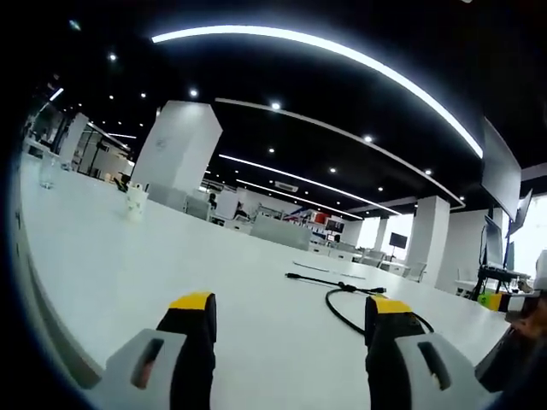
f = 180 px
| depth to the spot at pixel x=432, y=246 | 3099 millimeters |
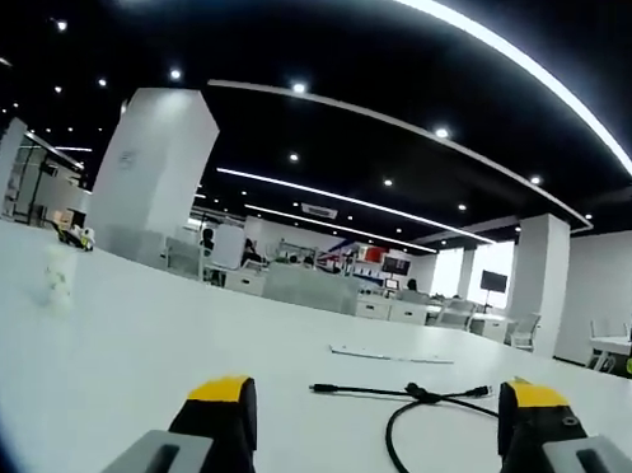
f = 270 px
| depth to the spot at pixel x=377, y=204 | 5178 millimeters |
